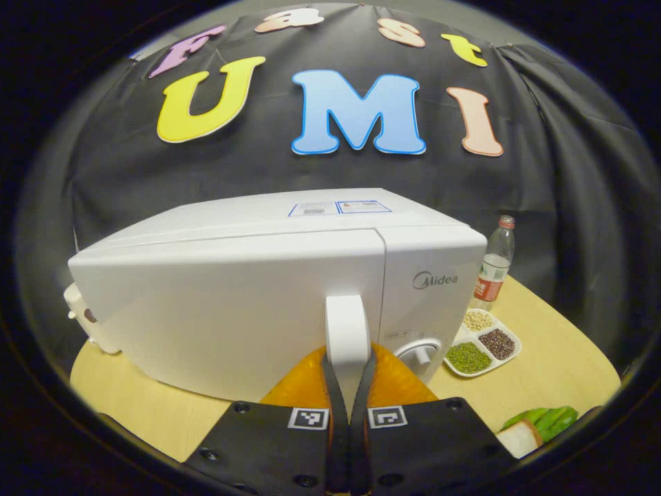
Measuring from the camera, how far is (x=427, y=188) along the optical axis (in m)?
0.549

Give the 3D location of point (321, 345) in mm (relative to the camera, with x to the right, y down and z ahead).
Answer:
(-7, 80, 145)

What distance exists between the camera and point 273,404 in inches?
2.76

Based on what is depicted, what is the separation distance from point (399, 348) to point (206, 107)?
0.700 metres

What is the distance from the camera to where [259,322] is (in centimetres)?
13.4

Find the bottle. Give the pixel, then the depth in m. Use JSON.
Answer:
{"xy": [496, 266], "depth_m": 0.320}

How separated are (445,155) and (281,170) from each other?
0.455m

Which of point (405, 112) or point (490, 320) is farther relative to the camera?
point (405, 112)

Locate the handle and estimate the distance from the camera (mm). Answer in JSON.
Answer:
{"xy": [347, 327], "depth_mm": 112}

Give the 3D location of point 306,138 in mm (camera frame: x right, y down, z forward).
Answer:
(-66, -313, 493)

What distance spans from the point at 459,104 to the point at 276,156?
586mm

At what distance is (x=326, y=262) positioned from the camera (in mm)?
118

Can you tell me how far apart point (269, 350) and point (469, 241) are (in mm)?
167

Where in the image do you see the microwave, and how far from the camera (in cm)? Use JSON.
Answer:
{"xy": [234, 302], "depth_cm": 12.6}

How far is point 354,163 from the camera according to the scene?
1.716ft

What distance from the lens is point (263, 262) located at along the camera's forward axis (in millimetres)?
116

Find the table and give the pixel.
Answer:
[564, 357]

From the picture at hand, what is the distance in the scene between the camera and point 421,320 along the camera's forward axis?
143mm

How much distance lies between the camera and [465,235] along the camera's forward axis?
4.84 inches

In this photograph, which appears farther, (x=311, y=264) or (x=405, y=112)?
(x=405, y=112)

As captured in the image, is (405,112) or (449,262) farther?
(405,112)
